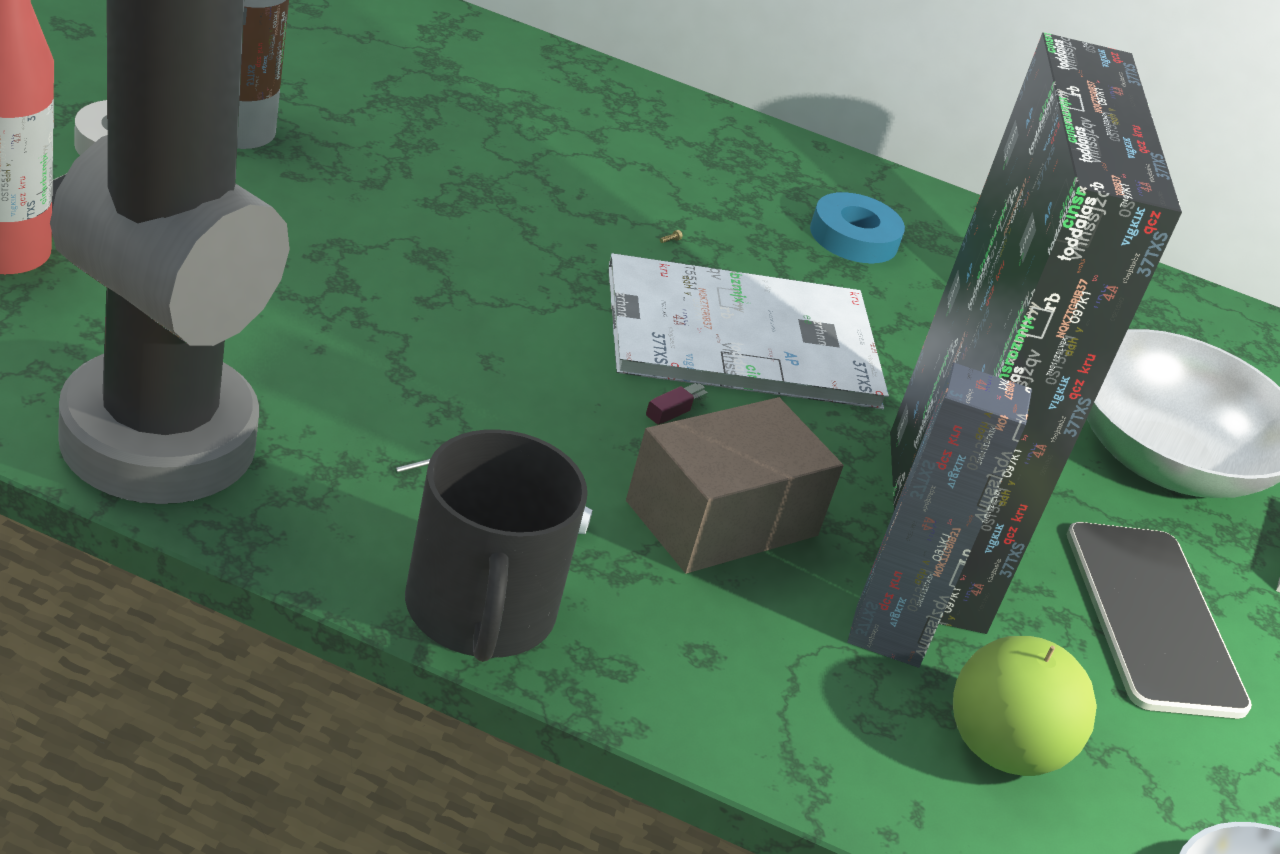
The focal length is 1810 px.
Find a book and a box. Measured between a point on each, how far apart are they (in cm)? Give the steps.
Book: at (743, 332), depth ≈ 126.5 cm
Box: at (939, 513), depth ≈ 98.6 cm
Gap across the image ≈ 14.6 cm
Depth gap = 126.5 - 98.6 = 27.9 cm
Straight-line distance = sqrt(gap across the image^2 + depth gap^2) = sqrt(14.6^2 + 27.9^2) = 31.5 cm
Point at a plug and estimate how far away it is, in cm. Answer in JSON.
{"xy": [675, 403], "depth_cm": 118.1}
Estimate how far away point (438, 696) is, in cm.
97.9
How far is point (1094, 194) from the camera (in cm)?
90.3
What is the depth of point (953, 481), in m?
0.97
